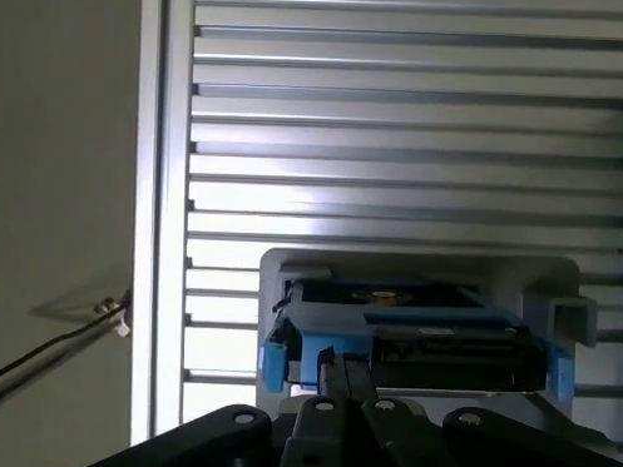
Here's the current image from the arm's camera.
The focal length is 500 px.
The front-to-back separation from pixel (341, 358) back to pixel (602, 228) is 0.18 meters.
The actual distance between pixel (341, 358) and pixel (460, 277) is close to 0.20 meters.
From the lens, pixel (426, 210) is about 0.34 meters away.
